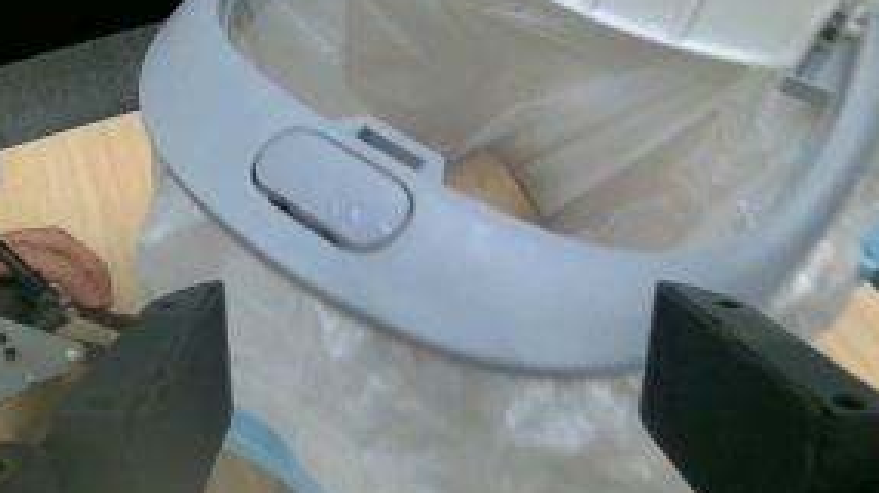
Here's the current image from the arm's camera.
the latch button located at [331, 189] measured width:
2 centimetres
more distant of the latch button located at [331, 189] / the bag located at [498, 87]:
The bag
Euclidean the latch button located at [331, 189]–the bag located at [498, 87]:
20 centimetres
